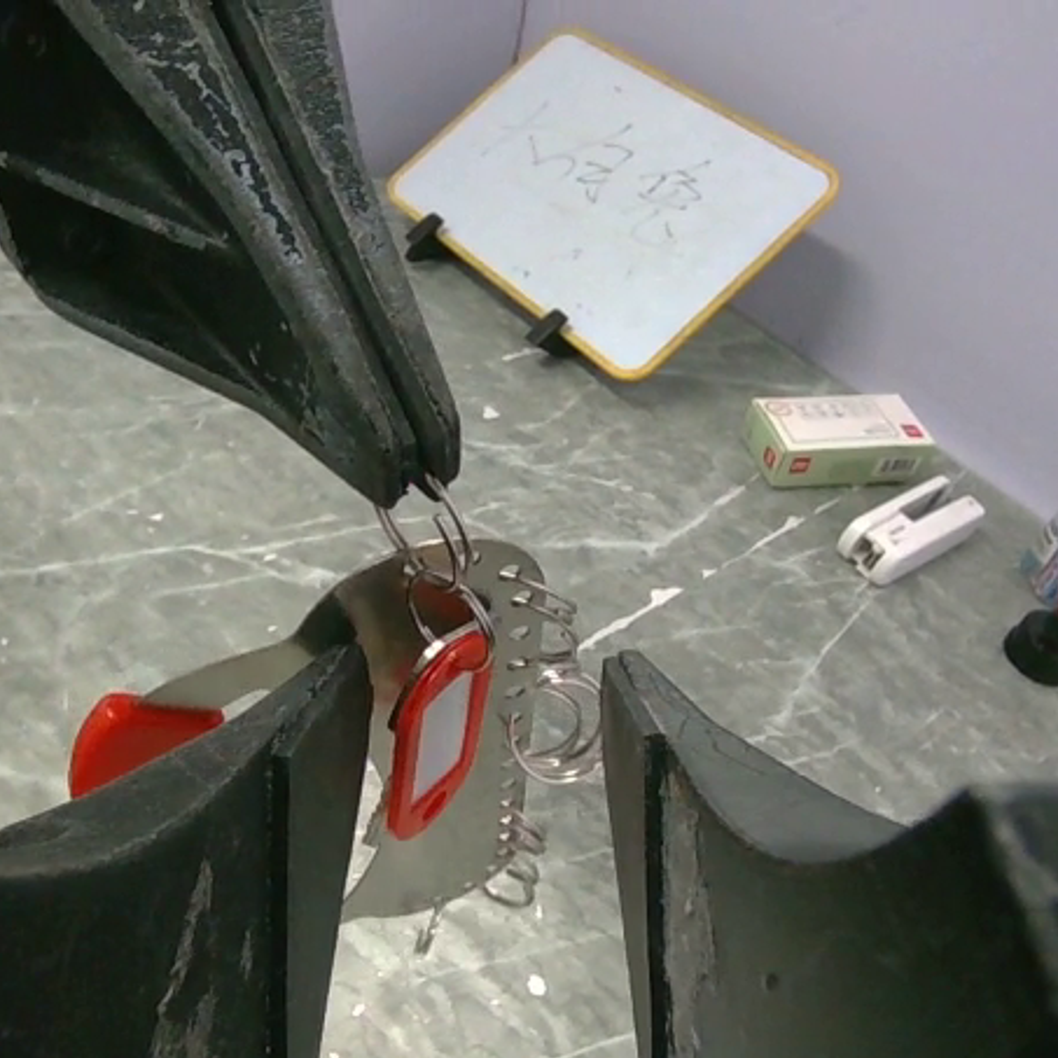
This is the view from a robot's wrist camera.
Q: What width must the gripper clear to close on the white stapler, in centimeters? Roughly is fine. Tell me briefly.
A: The true width of the white stapler is 4cm.
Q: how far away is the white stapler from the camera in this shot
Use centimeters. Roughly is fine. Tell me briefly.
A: The distance from the camera to the white stapler is 55cm.
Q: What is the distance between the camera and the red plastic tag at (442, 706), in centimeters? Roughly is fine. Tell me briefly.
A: From the viewpoint of this photo, the red plastic tag at (442, 706) is 15cm away.
